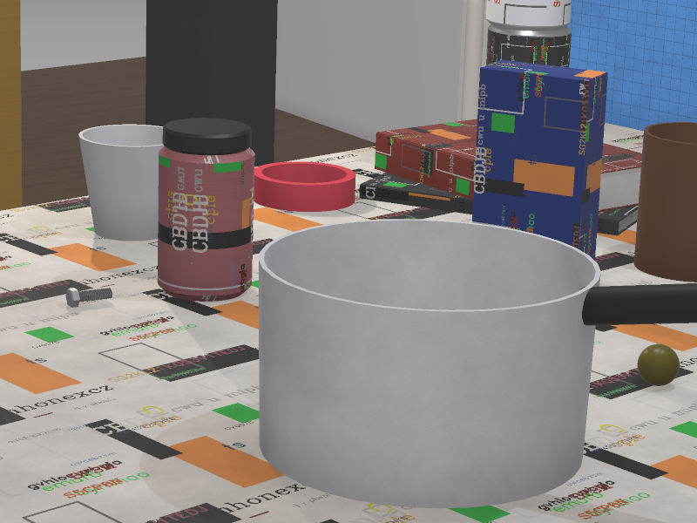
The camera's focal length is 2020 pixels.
Q: the depth at the jar near (206, 209)? (Unit: feet) Roughly is fine.
A: 5 ft
Q: Please report the distance between the lens and the cup near (123, 179). (Unit: feet) Roughly is fine.
A: 5 ft
Q: In three-dimensional space, how far apart are the pot near (434, 370) and the cup near (123, 179)? (Unit: feet) Roughly is fine.
A: 2 ft
Q: Find the depth of point (307, 254). (Unit: feet) Roughly is fine.
A: 4 ft
Q: what is distance of the pot near (434, 370) to the camera
(Unit: feet) Roughly is fine.
A: 4 ft
Q: From the camera's point of view, is point (375, 84) more than 9 ft away?
A: Yes
